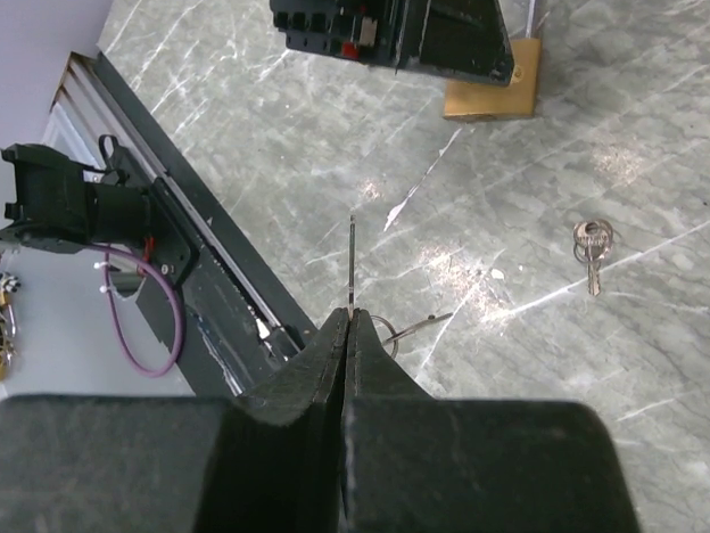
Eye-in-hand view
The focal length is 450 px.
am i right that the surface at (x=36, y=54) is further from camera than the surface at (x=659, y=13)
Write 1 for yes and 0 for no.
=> 1
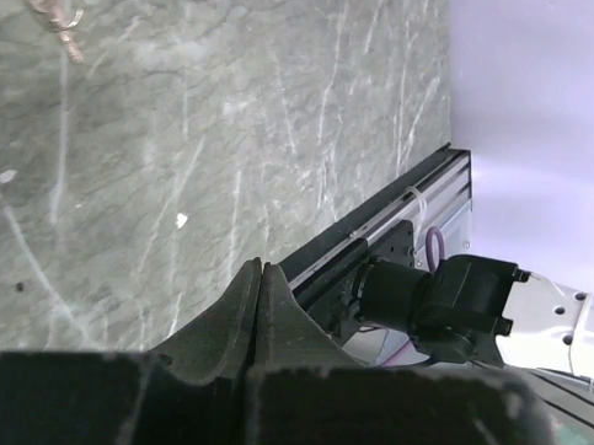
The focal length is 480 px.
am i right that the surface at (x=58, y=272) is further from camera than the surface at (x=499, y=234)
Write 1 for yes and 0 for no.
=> 0
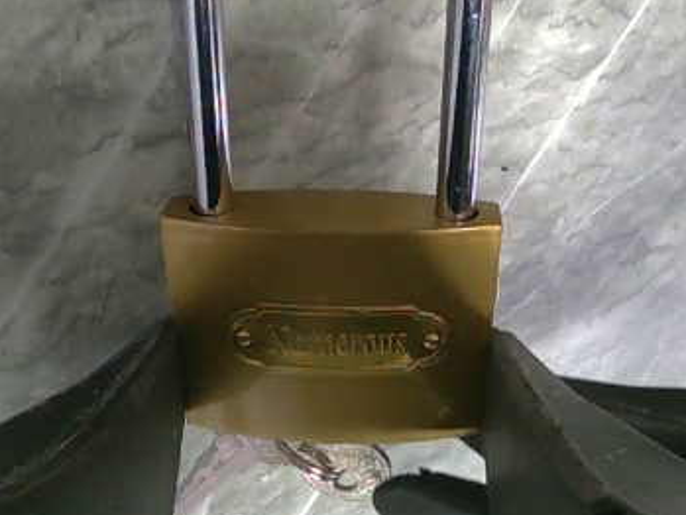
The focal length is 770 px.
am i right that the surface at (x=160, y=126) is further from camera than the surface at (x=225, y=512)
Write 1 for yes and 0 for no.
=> 0
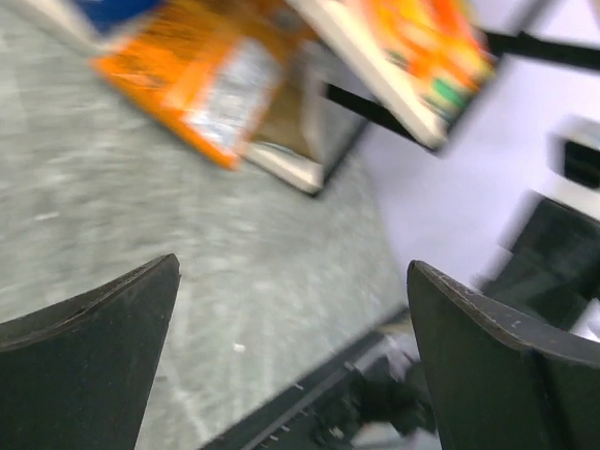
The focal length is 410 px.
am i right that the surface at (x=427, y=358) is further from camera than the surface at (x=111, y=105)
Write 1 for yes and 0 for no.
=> 0
